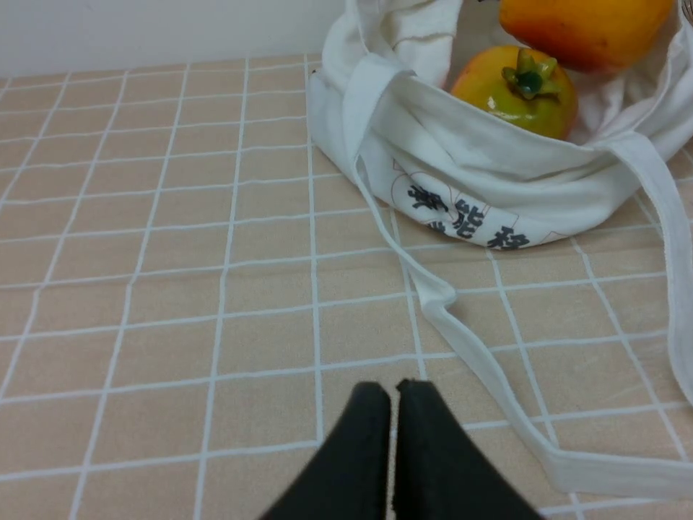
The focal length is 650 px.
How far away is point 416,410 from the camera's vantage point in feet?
0.330

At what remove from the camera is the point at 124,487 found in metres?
0.263

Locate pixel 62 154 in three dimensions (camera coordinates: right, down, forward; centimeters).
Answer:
(-19.1, -7.1, 45.3)

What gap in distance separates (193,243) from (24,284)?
8.9 cm

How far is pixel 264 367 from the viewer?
30.3cm

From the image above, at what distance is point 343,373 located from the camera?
297 millimetres

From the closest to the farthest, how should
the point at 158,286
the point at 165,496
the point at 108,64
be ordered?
the point at 165,496, the point at 158,286, the point at 108,64

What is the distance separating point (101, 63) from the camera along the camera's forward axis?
0.552m

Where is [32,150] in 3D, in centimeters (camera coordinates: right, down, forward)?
(-21.3, -7.4, 45.9)

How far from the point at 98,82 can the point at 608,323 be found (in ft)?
1.396

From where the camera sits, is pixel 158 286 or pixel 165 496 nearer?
pixel 165 496

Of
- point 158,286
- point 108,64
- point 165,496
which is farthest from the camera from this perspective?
point 108,64

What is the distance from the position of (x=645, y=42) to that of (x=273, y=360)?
26.0 cm

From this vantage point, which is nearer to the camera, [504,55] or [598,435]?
[598,435]

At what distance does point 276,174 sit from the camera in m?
0.420

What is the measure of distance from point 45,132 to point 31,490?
0.291 m

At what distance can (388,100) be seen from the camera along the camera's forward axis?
351mm

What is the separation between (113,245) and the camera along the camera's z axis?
0.377 m

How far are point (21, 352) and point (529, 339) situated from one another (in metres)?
0.242

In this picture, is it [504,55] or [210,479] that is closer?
[210,479]

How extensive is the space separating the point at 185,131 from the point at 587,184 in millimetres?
279

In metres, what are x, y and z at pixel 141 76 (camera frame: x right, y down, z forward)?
(-0.163, -0.146, 0.534)

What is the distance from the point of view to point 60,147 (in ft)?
1.508
